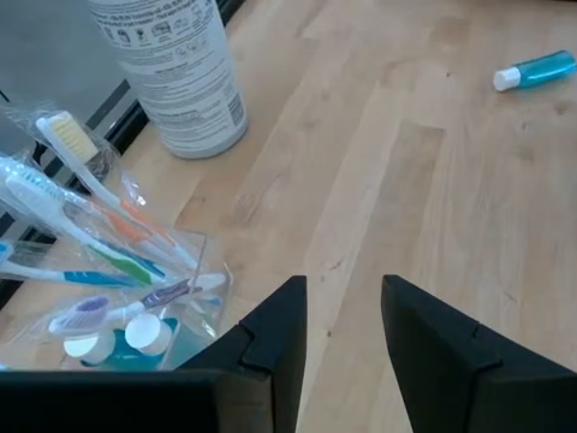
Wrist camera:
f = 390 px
Does the white canister near 165,34 appear on the left or right relative to the tool tip? Tell me briefly.
That's left.
Would the gripper have to move left or right to meet the toothbrush near 36,193? Tell me briefly.
Left, that's it.
Camera-to-toothbrush near 36,193 range? Tell me briefly.
Depth: 22.7 cm.
How much does the wrist need to advance for the fingertips to be even with the white canister near 165,34? Tell me briefly.
About 24.6 cm along the axis.
